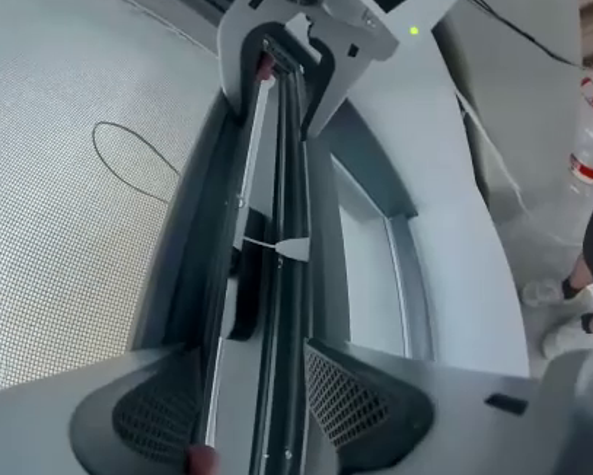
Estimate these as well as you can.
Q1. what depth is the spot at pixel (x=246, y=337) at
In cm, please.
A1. Somewhere near 15.1 cm.

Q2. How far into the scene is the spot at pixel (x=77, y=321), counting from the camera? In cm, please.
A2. Maybe 9.3 cm.

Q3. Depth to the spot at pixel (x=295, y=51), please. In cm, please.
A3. Looks like 36.4 cm.

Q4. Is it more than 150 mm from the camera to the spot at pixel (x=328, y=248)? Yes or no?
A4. yes

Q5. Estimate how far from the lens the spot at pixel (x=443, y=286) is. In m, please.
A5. Around 0.716 m.

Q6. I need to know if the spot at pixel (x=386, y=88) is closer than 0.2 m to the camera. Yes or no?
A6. no

